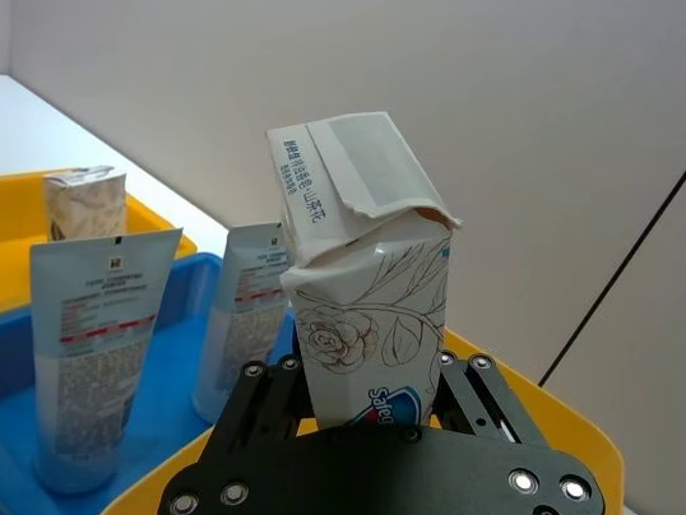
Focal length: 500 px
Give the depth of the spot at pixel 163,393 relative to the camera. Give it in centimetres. 39.5 centimetres.
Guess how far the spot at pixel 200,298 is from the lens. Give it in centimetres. 46.8 centimetres.
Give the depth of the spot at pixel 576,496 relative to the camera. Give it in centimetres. 10.3 centimetres.
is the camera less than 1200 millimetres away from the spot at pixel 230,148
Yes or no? Yes.
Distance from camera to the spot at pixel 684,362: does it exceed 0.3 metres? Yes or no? Yes.
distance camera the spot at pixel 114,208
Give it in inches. 17.4 inches.
